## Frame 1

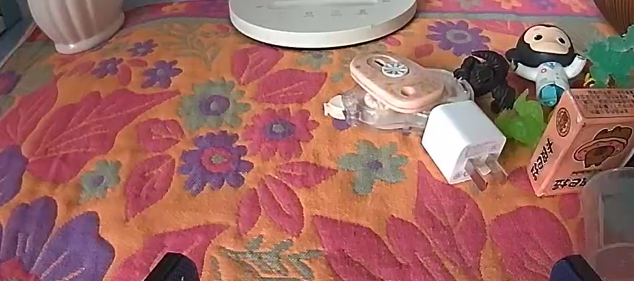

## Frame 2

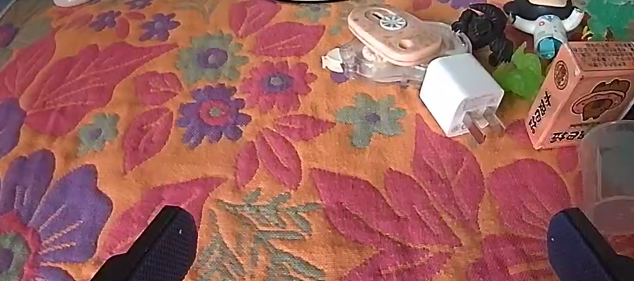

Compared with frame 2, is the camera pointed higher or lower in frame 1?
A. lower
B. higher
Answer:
B.
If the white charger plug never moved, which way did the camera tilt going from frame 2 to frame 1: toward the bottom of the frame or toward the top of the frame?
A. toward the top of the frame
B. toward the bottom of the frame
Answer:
A.
